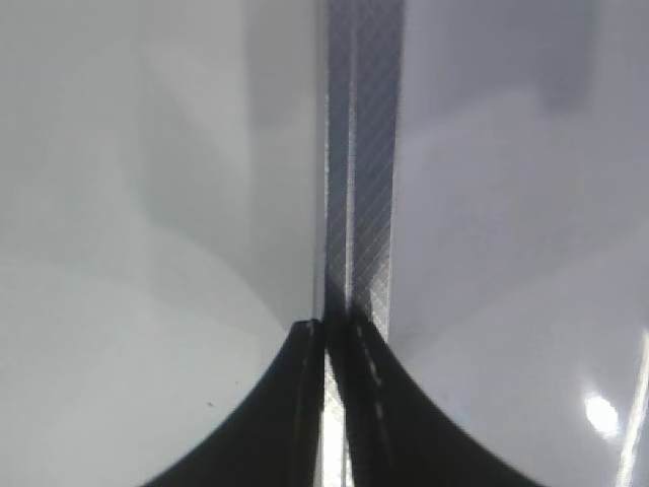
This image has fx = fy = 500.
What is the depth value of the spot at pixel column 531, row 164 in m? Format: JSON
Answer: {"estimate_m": 0.108}
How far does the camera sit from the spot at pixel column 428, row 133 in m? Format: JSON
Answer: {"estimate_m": 0.104}
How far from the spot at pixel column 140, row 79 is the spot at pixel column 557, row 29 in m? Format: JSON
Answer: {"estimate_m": 0.087}
